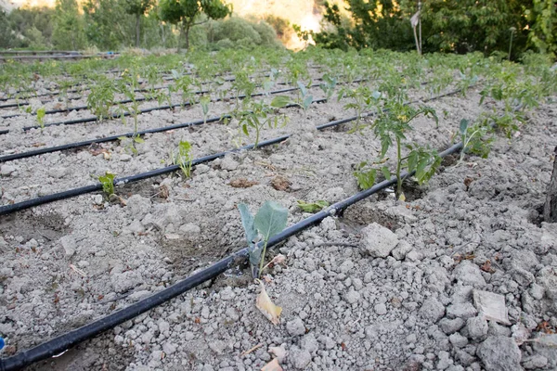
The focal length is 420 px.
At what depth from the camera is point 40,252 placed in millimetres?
1818

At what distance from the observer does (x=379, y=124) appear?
7.01 feet

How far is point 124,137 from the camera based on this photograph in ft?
10.1

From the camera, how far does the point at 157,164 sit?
9.00 feet

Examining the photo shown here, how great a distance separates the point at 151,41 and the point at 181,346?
1911 cm

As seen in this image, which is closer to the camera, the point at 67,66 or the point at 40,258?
the point at 40,258

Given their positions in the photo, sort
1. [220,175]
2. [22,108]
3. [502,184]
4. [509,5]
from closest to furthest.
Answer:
[502,184] → [220,175] → [22,108] → [509,5]

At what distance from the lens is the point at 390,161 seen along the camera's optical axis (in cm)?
285

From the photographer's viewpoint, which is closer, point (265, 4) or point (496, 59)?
point (496, 59)

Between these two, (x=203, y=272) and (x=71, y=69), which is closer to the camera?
(x=203, y=272)

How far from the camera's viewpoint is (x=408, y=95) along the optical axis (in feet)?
17.1

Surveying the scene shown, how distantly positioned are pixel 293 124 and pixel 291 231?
1962 mm

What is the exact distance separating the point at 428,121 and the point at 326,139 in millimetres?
1203

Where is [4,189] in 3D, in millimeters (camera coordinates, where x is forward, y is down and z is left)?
(2379, 24, 1544)

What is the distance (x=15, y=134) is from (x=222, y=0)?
10.2 m

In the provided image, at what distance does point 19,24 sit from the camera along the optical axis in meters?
26.3

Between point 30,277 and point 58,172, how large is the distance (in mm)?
1098

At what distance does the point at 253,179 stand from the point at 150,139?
1.13m

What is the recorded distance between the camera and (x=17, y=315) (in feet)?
4.74

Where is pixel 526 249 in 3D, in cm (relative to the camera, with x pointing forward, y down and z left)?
(159, 24, -93)

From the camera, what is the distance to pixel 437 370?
121cm

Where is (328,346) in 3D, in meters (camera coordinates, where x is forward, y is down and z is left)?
(1.32, 0.50, -0.15)

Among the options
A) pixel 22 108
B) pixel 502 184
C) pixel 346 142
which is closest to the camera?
pixel 502 184
